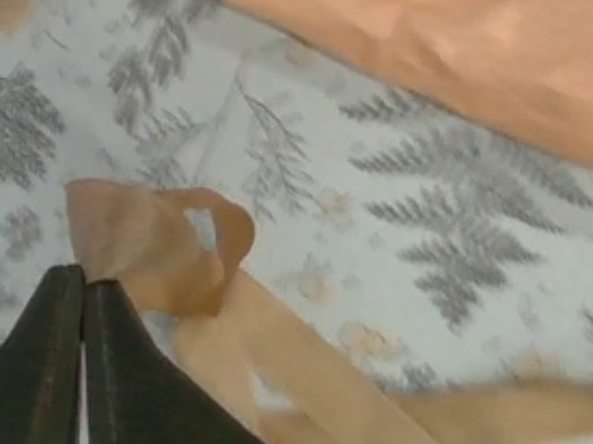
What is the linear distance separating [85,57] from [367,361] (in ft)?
0.52

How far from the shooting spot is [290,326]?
0.36 meters

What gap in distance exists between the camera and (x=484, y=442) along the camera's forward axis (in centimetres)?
35.9

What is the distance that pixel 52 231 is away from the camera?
370 mm

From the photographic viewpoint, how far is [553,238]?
0.35 metres

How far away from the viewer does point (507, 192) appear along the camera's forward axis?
13.64 inches

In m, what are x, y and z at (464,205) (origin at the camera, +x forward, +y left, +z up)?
(0.349, -0.057, 0.006)

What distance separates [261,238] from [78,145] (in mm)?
82

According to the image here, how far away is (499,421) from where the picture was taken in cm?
35.7

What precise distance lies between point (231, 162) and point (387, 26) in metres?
0.07

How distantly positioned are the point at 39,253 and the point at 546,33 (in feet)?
0.68

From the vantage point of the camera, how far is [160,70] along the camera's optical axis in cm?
35.6

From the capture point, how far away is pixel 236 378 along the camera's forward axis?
366mm

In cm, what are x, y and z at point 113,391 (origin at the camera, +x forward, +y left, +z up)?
(9.3, 1.9, -1.7)

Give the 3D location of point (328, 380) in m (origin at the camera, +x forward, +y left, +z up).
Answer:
(0.362, -0.010, -0.059)

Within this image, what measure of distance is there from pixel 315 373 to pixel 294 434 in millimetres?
25

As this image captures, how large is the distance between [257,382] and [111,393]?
277 millimetres

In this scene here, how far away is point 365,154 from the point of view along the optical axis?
1.151ft
